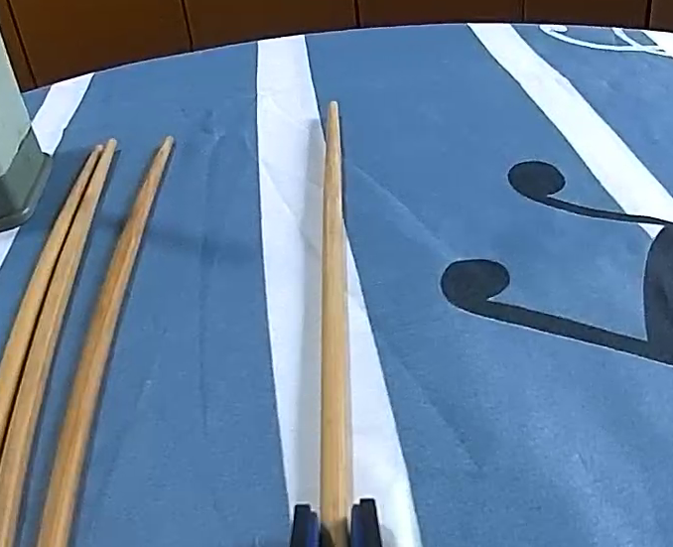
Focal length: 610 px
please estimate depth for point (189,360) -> The depth of point (189,360) is 16.6 cm.
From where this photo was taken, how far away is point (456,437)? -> Seen from the camera, point (456,437) lies at a depth of 14.0 cm.
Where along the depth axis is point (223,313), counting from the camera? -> The distance between the lens and point (223,313) is 17.9 cm.
